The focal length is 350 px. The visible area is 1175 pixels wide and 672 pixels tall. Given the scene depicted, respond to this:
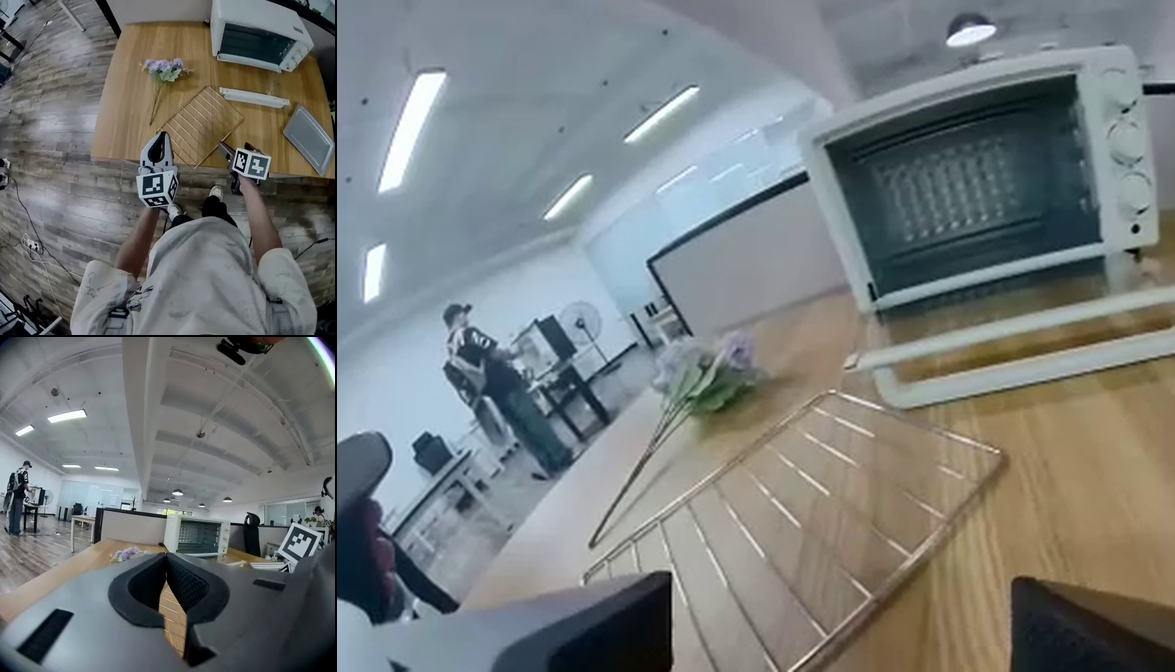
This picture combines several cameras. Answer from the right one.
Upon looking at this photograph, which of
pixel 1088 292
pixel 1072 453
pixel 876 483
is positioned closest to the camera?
pixel 1072 453

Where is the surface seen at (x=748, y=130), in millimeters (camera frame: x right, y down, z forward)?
(-187, -2904, 4859)

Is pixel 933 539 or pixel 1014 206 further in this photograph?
pixel 1014 206

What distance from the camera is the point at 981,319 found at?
343mm

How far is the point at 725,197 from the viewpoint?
17.583 ft

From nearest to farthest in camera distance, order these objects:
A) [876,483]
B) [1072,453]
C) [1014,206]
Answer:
1. [1072,453]
2. [876,483]
3. [1014,206]

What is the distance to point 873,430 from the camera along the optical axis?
264mm

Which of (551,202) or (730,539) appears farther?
(551,202)

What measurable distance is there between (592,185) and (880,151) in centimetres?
630.4

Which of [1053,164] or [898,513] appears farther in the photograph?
[1053,164]

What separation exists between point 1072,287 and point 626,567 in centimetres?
55.6

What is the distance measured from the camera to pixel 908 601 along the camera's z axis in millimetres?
126

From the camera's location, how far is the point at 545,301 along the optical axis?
5.896m

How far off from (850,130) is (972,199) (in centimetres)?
32.2

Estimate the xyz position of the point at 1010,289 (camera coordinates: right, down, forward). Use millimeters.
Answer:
(313, -73, 372)

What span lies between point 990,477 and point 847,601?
113mm

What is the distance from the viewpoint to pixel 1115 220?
0.286m

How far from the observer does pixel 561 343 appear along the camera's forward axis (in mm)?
3254

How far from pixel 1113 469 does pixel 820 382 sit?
0.299 metres

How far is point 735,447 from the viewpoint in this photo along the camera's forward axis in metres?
0.352

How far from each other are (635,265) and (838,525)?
6459 mm

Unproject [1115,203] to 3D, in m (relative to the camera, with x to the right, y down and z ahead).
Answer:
(0.407, -0.187, 0.280)

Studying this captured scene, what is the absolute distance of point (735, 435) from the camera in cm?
37.4
